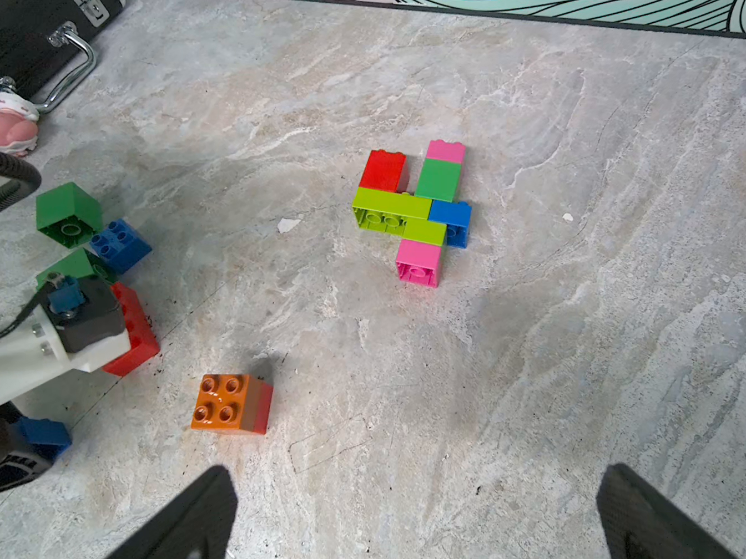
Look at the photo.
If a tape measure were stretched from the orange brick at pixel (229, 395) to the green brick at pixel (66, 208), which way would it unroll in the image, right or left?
Left
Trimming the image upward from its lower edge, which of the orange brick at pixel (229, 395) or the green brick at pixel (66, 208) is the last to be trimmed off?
The green brick
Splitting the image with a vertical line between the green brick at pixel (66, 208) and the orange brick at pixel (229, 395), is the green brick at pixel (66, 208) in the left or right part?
Left
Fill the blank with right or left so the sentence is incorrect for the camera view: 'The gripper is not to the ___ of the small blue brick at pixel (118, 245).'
Right
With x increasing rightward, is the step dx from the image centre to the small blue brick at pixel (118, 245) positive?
No
